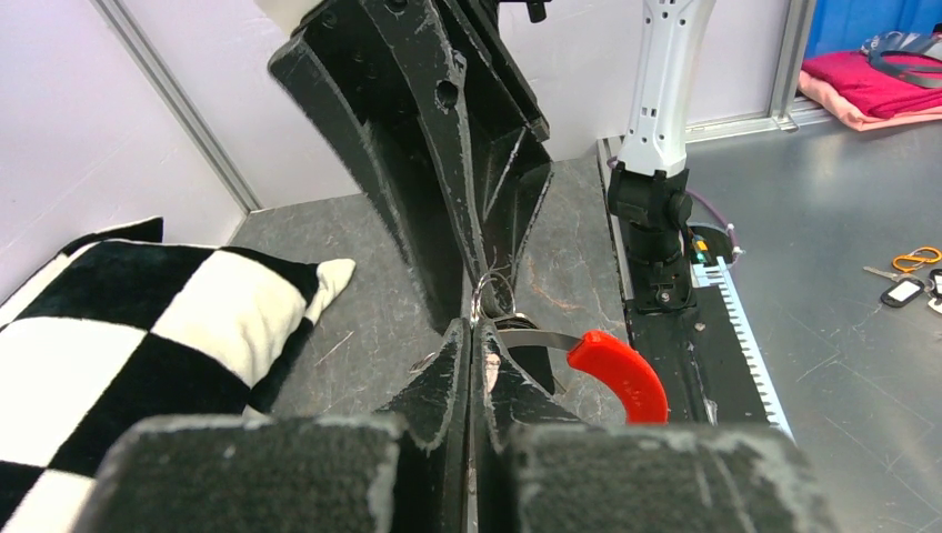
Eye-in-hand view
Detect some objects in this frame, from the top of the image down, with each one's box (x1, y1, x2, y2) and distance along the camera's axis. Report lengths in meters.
1. red folded cloth: [802, 51, 942, 119]; 0.709 m
2. pink folded cloth: [799, 71, 942, 131]; 0.771 m
3. black and white checkered pillow: [0, 220, 354, 533]; 0.500 m
4. black key tag: [880, 278, 925, 308]; 0.515 m

